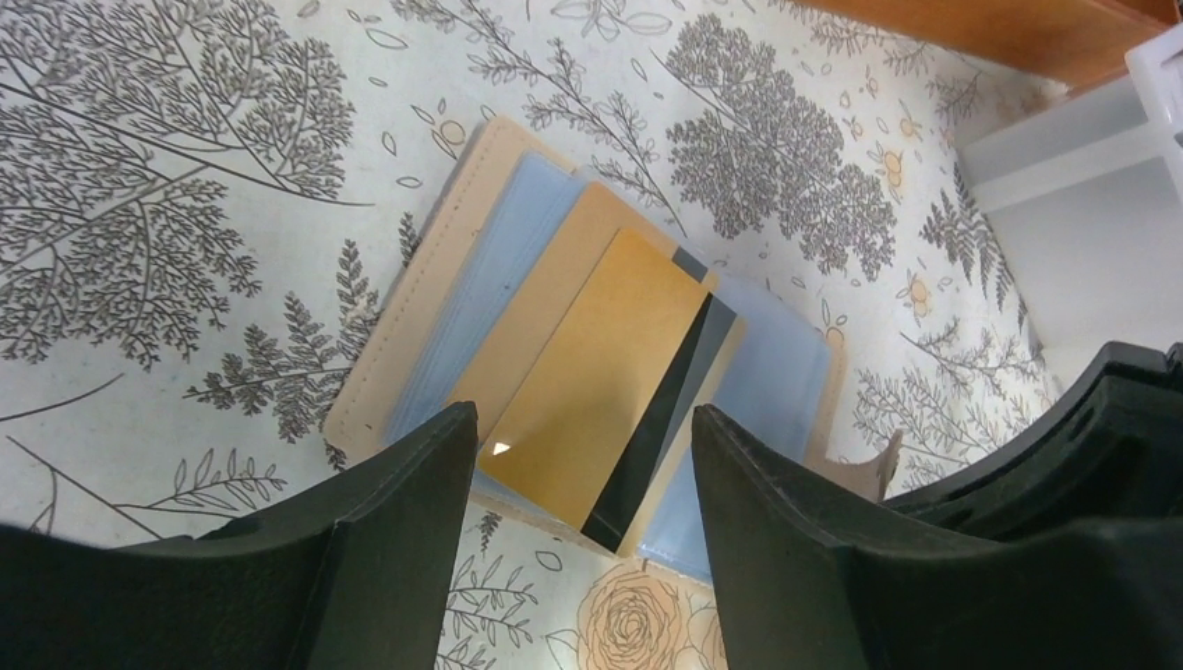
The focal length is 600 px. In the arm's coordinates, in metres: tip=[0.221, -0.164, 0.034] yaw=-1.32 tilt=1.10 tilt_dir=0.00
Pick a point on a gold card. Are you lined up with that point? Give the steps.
Gold card: at (560, 433)
Where the gripper would land if lowered straight down: (551, 420)
Gap right in the image ≈ 0.003 m
Gap up in the image ≈ -0.003 m
Image right, in the arm's axes = (cos(yaw), sin(yaw)) = (cos(-1.32), sin(-1.32)) = (0.248, -0.969)
Image up, in the arm's axes = (-sin(yaw), cos(yaw)) = (0.969, 0.248)
Move = gap right × image right + gap up × image up = 0.003 × (0.248, -0.969) + (-0.003) × (0.969, 0.248) = (-0.002, -0.004) m
Target = tip + move = (0.221, -0.164) + (-0.002, -0.004) = (0.219, -0.168) m
Length of the move = √((-0.002)² + (-0.004)²) = 0.004 m
Lined up (within 0.02 m)? 0.004 < 0.02, so yes
